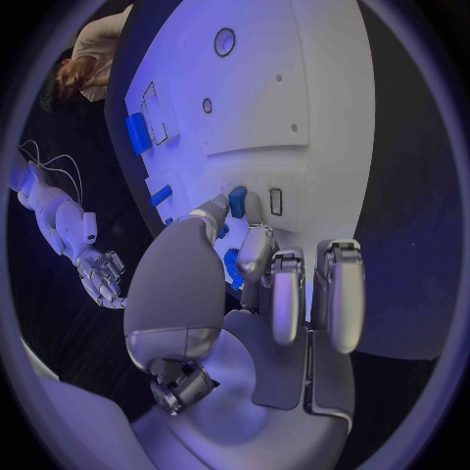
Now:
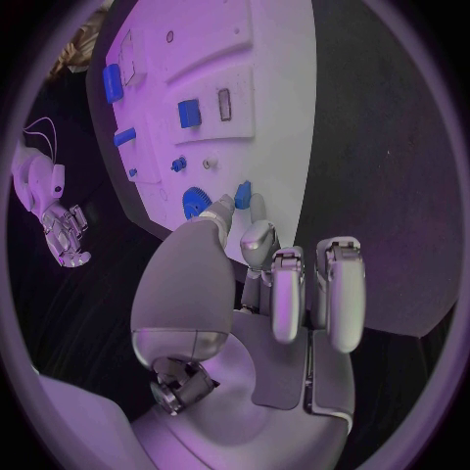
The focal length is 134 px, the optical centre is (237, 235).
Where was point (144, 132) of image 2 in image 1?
[181, 191]
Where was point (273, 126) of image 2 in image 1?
[320, 227]
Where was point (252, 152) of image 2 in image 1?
[297, 240]
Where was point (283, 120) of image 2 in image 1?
[330, 224]
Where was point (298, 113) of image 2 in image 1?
[344, 220]
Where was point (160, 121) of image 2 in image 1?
[200, 189]
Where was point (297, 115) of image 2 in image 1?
[343, 221]
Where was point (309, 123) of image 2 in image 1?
[352, 229]
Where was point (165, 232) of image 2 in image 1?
hidden
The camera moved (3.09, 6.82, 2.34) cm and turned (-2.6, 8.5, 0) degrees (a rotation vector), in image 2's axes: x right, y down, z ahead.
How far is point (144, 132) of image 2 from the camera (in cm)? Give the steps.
In image 1: (181, 191)
Lens distortion: too large to triangulate
Depth ≈ 15.8 cm
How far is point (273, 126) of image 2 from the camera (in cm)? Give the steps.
In image 1: (320, 227)
Lens distortion: too large to triangulate
Depth ≈ 10.5 cm
